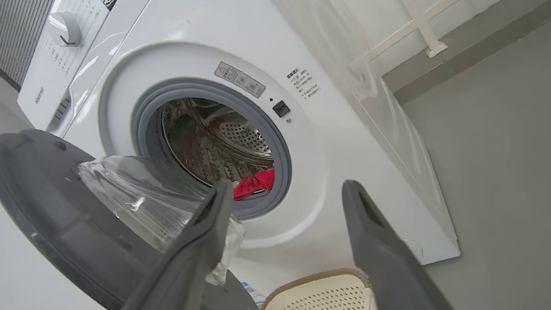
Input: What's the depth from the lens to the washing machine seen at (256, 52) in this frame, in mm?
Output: 408 mm
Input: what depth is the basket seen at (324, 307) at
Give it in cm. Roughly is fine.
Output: 64 cm
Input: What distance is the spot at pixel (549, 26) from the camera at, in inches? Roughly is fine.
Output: 35 in
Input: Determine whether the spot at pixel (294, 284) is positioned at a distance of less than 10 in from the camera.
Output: no
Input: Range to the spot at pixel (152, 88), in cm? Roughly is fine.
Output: 51 cm
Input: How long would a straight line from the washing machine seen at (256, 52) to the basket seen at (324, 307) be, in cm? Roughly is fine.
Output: 58 cm
